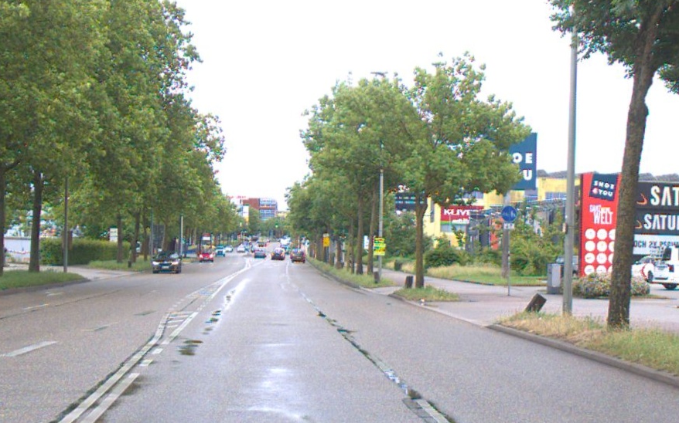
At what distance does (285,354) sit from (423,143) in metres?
25.9

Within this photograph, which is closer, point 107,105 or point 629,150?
point 629,150

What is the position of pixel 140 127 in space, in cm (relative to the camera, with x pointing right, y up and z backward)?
(-804, 322, -5025)

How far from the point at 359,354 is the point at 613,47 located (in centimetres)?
693

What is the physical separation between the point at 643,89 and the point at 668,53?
0.88 meters

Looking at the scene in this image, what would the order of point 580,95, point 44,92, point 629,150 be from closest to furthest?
point 629,150
point 580,95
point 44,92

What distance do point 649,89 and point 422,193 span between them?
25169mm

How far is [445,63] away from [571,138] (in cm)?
1984

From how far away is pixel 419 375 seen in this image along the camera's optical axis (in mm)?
15643

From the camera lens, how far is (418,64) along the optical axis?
46.9 meters

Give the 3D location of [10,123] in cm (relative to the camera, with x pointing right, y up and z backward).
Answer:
(-1185, 304, -4483)

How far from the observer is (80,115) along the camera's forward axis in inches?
1627

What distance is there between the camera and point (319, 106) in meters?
76.3

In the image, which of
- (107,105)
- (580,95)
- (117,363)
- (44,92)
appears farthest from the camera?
(107,105)

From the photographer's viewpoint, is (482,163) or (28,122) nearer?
(28,122)

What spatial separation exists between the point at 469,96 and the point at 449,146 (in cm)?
217

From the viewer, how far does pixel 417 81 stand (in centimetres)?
4704

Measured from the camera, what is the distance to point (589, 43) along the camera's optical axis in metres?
21.4

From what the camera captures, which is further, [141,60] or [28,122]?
[141,60]

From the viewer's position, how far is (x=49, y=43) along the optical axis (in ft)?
138

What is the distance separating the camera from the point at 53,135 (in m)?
40.8

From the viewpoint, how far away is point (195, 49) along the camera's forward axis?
58.3 meters

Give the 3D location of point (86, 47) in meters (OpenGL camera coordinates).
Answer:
(-8.61, 5.31, -42.34)
